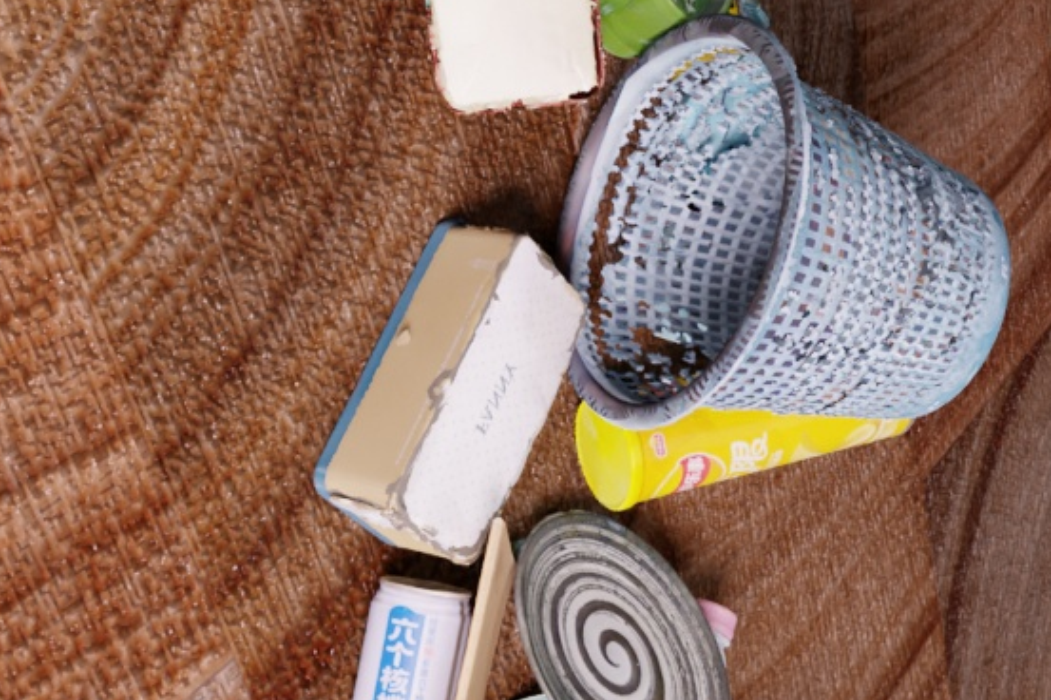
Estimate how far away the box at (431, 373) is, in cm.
92.1
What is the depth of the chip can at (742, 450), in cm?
108.4
